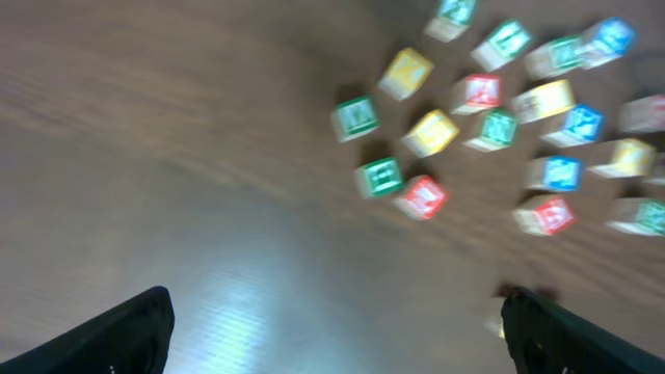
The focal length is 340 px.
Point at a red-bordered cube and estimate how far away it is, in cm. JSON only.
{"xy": [423, 197], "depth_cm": 31.0}
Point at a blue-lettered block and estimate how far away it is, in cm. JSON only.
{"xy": [576, 131], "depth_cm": 32.4}
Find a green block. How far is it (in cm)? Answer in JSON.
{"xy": [356, 121], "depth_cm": 30.6}
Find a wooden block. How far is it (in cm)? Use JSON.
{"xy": [409, 69], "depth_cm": 31.2}
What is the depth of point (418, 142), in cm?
32.6
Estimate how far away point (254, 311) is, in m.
0.32
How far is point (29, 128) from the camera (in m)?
0.31
